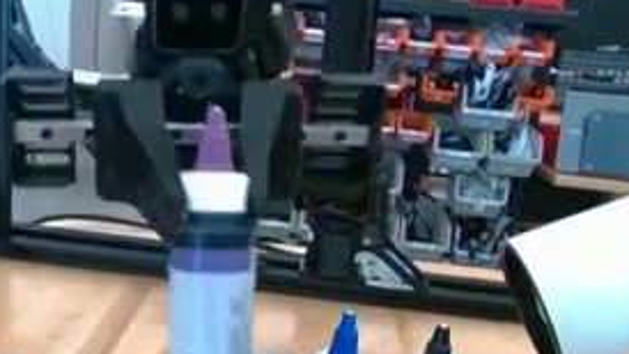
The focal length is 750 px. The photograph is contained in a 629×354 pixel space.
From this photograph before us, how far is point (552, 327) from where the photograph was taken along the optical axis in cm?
52.5

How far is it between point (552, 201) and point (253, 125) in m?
2.143

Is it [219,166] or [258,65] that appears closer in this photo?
[219,166]

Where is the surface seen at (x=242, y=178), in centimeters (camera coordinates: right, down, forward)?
(-2.9, 0.1, 29.0)

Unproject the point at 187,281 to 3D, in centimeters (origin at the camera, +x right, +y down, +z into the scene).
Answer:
(-4.9, 4.0, 28.1)

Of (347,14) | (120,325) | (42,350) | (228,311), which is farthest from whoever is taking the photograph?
(347,14)

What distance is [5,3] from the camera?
0.694 m

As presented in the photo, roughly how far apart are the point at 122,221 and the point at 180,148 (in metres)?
0.540

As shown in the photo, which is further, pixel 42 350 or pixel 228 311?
pixel 42 350

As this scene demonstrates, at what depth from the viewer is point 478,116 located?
2.248 meters

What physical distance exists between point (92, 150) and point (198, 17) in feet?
0.259

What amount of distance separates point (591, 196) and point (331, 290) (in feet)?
5.830

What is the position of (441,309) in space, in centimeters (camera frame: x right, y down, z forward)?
(12.1, 13.1, 75.3)

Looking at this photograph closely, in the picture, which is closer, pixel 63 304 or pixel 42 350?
pixel 42 350

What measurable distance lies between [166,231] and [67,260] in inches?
19.84

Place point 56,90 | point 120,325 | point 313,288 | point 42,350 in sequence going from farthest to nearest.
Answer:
1. point 313,288
2. point 120,325
3. point 42,350
4. point 56,90

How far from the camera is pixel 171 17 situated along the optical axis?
1.132ft

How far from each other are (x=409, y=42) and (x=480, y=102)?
0.266m

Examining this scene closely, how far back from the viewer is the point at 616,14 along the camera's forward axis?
439.4cm

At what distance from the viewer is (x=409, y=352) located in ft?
2.111

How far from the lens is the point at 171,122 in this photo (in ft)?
1.137

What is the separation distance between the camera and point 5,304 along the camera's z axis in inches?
24.30

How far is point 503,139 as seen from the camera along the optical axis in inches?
90.50
